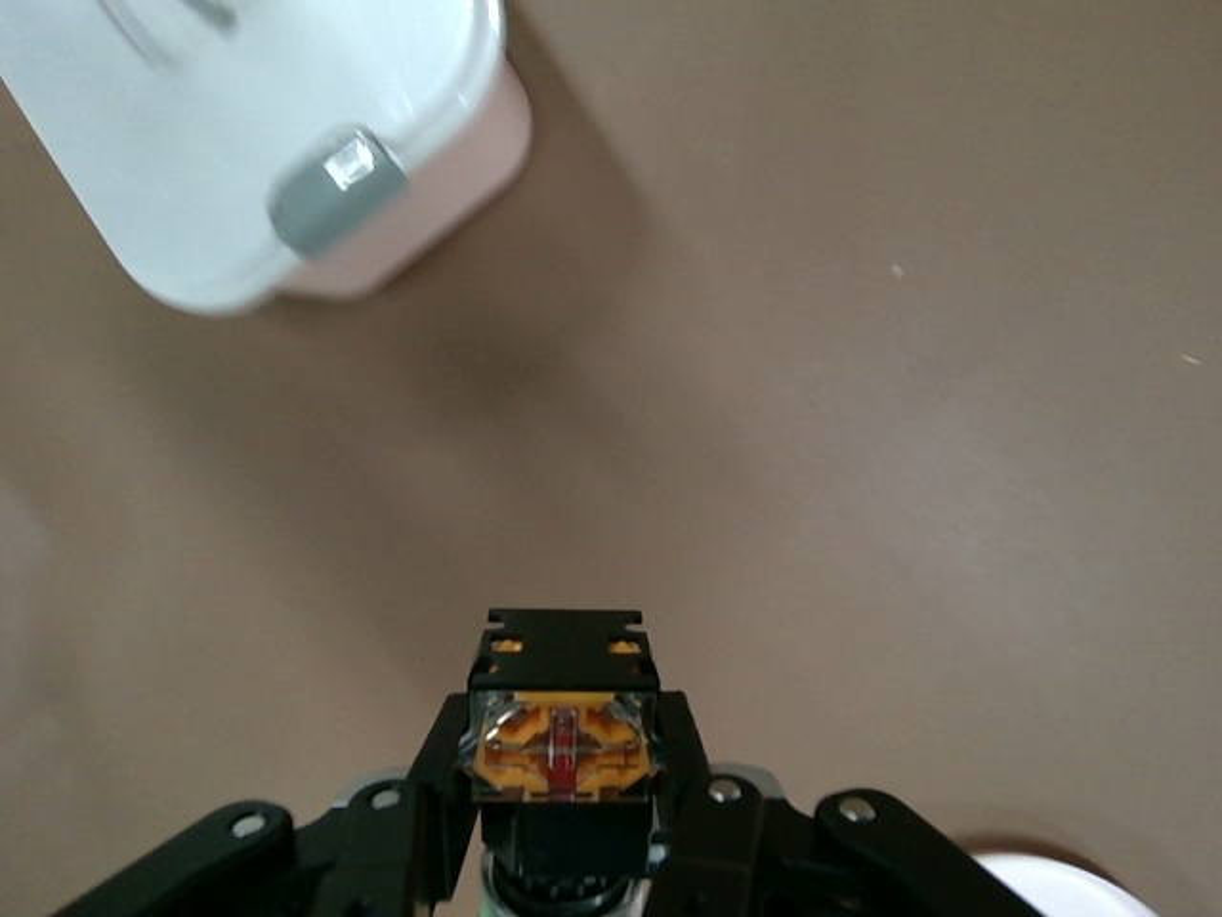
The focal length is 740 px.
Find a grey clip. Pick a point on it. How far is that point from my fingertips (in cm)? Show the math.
Where the fingertips would meet: pixel (566, 730), depth: about 16.4 cm
Grey clip: pixel (344, 190), depth: about 34.3 cm
Forward = object depth - fingertip depth = 34.3 - 16.4 = 17.9 cm
Right of the fingertips: about -11.5 cm
Down from the fingertips: about -18.6 cm
Total distance = sqrt(forward^2 + right^2 + down^2) = sqrt(17.9^2 + (-11.5)^2 + (-18.6)^2) = 28.3 cm
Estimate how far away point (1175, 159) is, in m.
0.410
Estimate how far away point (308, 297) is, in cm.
52.3
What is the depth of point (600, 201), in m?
0.477
